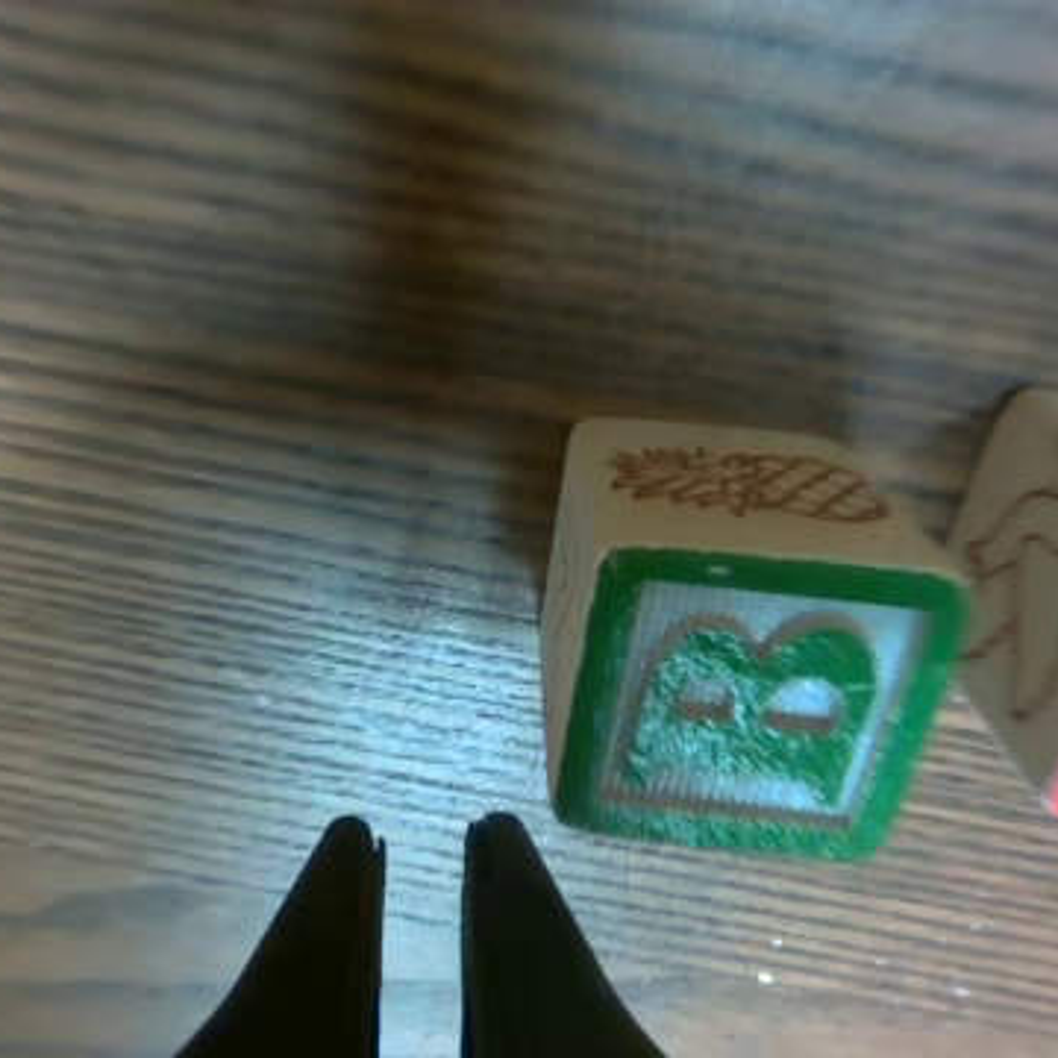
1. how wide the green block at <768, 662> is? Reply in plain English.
1.1 in wide.
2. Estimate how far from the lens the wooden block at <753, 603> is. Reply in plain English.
The camera is 2.9 in from the wooden block at <753, 603>.
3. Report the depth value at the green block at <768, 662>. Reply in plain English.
The camera is 2.9 in from the green block at <768, 662>.
